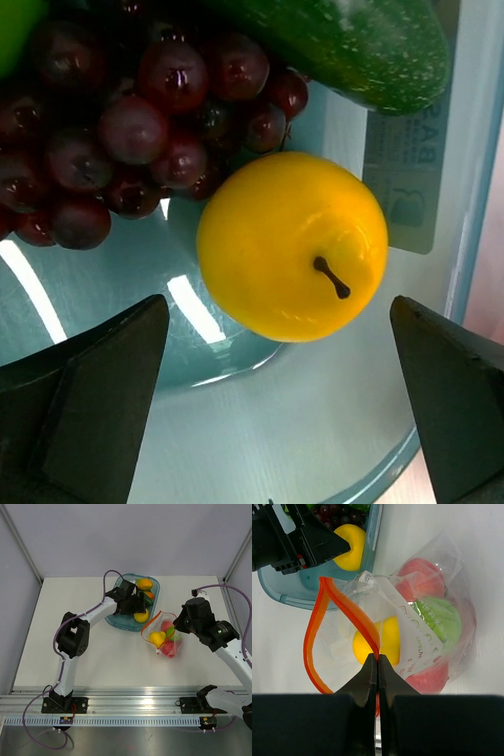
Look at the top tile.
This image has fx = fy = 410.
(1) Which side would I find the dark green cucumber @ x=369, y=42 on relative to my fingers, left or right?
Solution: right
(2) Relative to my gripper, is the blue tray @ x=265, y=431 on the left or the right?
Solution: left
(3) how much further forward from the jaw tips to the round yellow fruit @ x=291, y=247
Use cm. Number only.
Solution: 1.6
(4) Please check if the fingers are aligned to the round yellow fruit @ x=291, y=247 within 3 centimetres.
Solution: yes
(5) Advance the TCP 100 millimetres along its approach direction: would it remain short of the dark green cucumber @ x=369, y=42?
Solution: no
